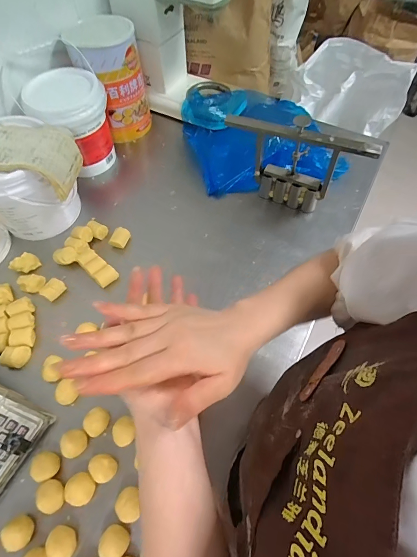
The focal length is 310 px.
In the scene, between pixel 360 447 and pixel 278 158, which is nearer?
pixel 360 447

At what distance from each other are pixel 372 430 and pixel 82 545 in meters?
0.511

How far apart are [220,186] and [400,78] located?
2.305 feet

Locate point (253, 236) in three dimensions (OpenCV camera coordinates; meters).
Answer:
(0.112, -0.105, 0.779)

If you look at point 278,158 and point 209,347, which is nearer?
point 209,347

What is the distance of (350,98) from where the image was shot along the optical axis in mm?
1068

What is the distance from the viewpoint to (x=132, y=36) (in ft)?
2.595

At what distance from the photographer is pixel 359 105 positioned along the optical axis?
106.9 cm

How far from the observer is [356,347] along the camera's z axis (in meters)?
0.282

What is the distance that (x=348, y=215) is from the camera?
816 millimetres

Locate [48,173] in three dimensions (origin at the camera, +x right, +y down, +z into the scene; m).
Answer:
(-0.312, -0.204, 0.612)

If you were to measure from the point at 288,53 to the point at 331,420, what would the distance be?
1493mm

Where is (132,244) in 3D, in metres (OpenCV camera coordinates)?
(-0.192, -0.085, 0.787)

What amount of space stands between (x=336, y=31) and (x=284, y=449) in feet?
7.190

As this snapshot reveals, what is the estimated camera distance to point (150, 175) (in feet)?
2.915

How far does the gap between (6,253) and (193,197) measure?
1.563ft

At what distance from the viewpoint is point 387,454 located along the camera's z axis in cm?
17.4

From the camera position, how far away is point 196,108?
96.1cm

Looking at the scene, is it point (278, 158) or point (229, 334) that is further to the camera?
point (278, 158)

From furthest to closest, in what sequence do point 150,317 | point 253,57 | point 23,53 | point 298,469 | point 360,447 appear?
point 253,57 → point 23,53 → point 150,317 → point 298,469 → point 360,447

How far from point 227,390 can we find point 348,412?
0.311 feet

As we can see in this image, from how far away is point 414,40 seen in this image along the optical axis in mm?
1510

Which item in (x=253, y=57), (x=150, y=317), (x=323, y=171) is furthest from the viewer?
(x=253, y=57)
